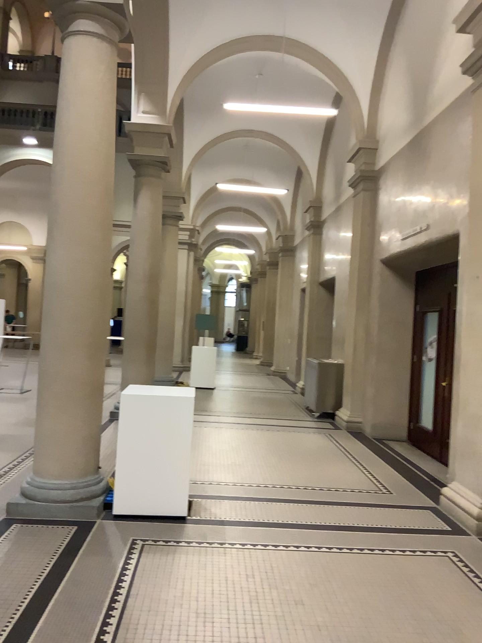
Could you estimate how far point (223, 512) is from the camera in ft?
14.7

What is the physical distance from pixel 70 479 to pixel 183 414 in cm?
108

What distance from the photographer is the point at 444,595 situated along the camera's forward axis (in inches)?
131

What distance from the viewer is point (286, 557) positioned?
3.72 meters

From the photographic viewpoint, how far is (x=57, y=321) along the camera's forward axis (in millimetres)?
4324

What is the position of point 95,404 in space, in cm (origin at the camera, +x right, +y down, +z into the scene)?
(-123, 76, 456)

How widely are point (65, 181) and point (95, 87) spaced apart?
0.80 metres

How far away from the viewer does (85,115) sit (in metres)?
4.41

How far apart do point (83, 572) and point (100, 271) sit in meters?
2.32

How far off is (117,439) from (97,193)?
6.67 ft

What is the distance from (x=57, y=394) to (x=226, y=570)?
1.90 meters

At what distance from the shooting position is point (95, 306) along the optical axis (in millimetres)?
4520

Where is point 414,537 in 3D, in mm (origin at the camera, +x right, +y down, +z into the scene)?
(1374, 1759, 4230)

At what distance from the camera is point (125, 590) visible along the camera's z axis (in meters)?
3.16

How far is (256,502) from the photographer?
4.77 meters

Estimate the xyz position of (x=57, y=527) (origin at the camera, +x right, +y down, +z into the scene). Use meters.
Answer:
(-1.37, 1.60, 4.03)

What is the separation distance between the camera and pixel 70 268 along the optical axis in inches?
172

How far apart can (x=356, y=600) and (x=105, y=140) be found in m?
3.84
